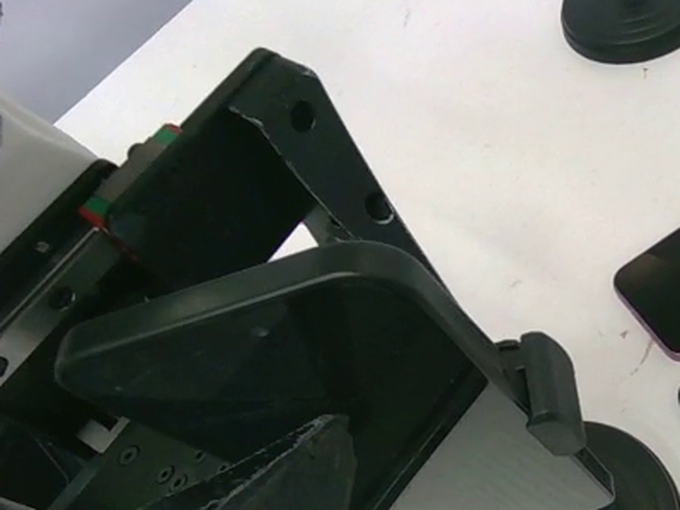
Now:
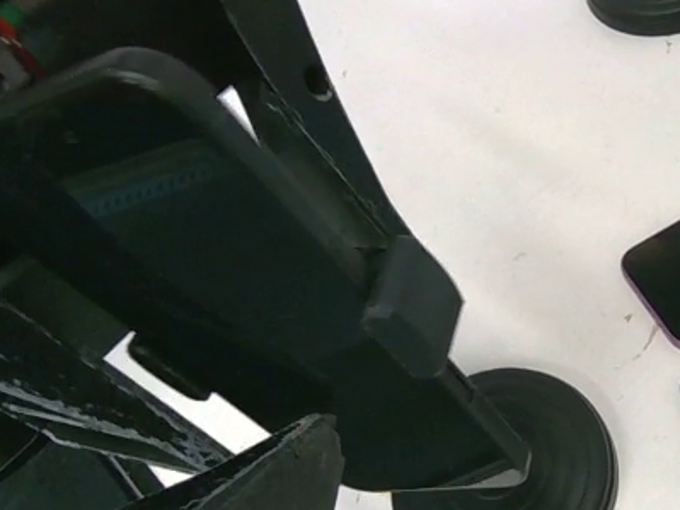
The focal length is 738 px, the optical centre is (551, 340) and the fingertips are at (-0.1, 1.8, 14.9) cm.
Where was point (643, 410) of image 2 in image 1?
[644, 422]
